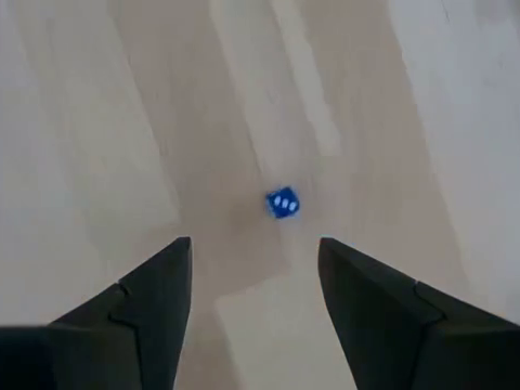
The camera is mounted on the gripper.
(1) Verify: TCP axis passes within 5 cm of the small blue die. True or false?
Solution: true
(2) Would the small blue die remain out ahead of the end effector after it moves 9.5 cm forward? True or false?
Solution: false
